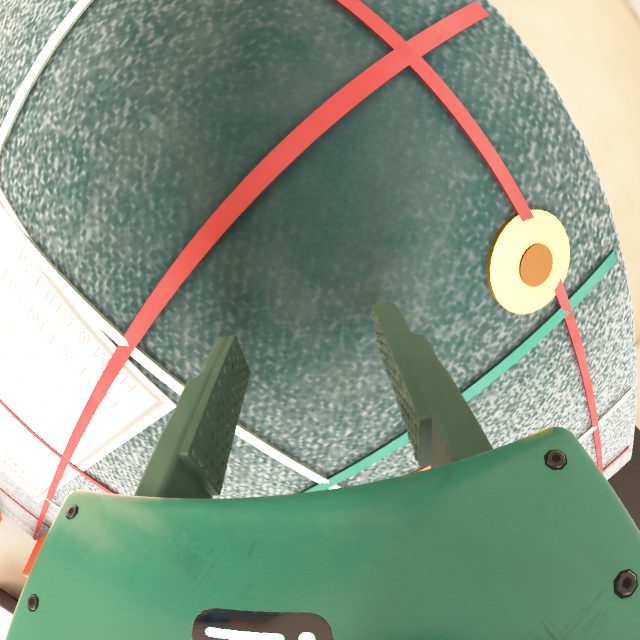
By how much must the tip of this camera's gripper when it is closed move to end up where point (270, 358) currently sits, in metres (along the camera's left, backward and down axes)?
(0.022, -0.028, 0.016)

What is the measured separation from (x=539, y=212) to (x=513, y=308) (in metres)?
0.059

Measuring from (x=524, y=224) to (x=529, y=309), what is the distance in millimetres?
54

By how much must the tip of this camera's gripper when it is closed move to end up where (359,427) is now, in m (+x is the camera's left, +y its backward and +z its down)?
(-0.033, -0.054, 0.067)

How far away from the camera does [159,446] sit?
77mm

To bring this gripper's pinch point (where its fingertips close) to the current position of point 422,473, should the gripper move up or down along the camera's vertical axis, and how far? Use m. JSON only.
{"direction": "down", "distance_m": 0.019}

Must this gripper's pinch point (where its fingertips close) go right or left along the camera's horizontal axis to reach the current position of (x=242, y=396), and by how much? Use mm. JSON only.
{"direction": "left", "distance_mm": 27}

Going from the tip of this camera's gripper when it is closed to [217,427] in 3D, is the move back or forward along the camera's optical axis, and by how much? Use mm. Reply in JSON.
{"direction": "back", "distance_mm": 50}

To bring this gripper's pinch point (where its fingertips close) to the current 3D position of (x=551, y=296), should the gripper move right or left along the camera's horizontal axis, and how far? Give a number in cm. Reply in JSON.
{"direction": "right", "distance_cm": 15.2}

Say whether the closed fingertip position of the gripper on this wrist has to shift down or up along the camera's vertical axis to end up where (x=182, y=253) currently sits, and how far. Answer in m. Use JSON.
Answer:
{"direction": "up", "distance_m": 0.039}

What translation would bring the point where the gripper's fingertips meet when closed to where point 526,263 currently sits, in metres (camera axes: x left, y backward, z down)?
(-0.121, 0.002, -0.038)

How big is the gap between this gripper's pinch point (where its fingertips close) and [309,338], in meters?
0.023

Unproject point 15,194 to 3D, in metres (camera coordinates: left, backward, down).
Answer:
(0.198, -0.118, -0.082)

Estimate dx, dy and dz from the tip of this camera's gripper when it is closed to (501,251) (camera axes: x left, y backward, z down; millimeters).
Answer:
(-104, 2, -43)

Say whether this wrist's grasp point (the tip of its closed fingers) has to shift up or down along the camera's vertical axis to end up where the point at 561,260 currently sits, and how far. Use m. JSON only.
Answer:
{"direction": "up", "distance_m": 0.042}

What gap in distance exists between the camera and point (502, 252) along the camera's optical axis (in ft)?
0.472

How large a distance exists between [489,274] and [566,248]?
60 millimetres

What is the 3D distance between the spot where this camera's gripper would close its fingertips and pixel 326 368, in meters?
0.040

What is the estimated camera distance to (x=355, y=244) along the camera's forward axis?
0.147 meters

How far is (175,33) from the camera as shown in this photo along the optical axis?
93 millimetres
